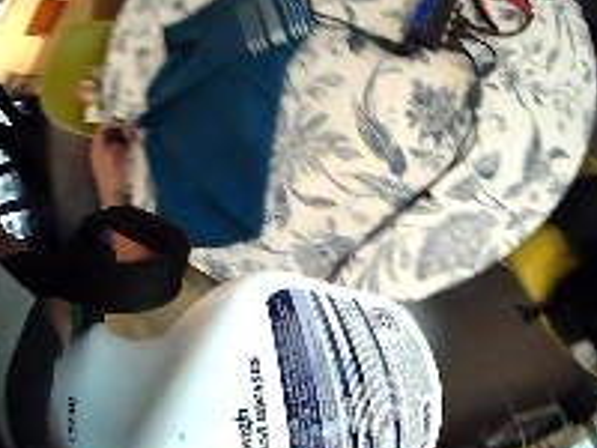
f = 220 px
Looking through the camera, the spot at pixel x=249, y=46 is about 20.3 cm away.
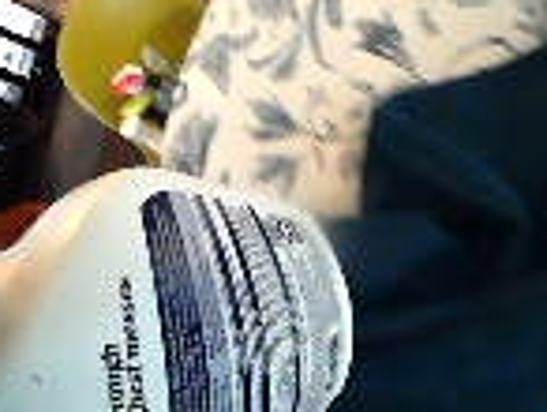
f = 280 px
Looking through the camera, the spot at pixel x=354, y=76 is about 20.4 cm away.
